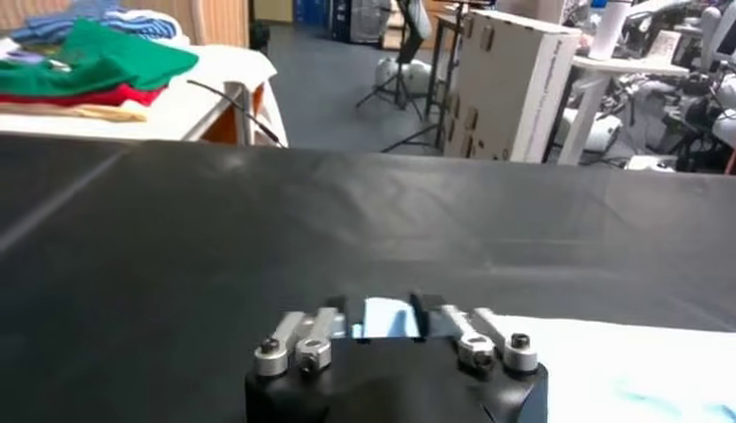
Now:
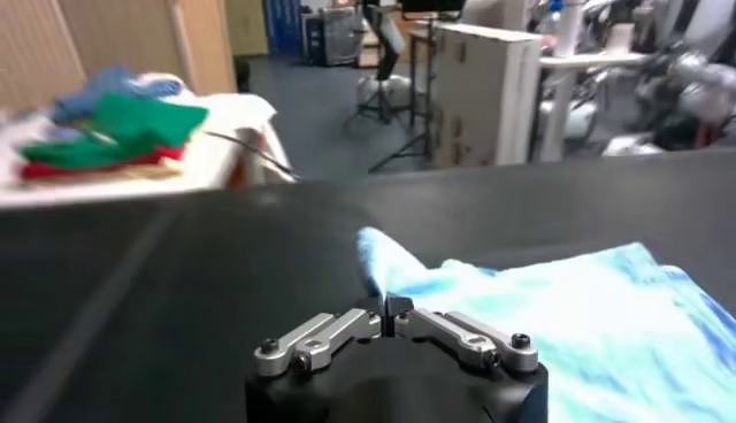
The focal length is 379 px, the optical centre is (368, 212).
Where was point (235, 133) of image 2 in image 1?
[222, 87]
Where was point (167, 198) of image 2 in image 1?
[117, 144]
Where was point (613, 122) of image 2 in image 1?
[636, 140]
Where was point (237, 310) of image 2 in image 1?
[148, 295]
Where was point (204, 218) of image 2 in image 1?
[150, 173]
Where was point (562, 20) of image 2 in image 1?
[604, 19]
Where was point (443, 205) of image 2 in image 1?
[441, 196]
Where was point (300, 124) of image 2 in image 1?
[313, 98]
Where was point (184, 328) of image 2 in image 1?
[70, 309]
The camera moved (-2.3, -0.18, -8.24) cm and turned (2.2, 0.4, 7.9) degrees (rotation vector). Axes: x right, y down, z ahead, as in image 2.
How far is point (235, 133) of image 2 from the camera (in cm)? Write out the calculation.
Match in image 1: (222, 87)
Lens distortion: small
With the camera's turn undone = (222, 87) rotated by (-2.2, -0.4, -7.9) degrees = (206, 124)
Parallax in x = 206 - 235 = -29 px
Pixels from centre = 206 - 368 = -162 px
Depth = (focal length * move right - pixels from centre * move ahead) / parallax = (379 * (-2.3) - (-162) * (-8.24)) / (-29) = (-871.7 - 1334.88) / (-29) = -2206.58 / (-29) = 76.1 cm
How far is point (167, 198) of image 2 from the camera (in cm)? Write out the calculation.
Match in image 1: (117, 144)
Lens distortion: small
With the camera's turn undone = (117, 144) rotated by (-2.2, -0.4, -7.9) degrees = (108, 194)
Parallax in x = 108 - 167 = -59 px
Pixels from centre = 108 - 368 = -260 px
Depth = (focal length * move right - pixels from centre * move ahead) / parallax = (379 * (-2.3) - (-260) * (-8.24)) / (-59) = (-871.7 - 2142.4) / (-59) = -3014.1 / (-59) = 51.1 cm
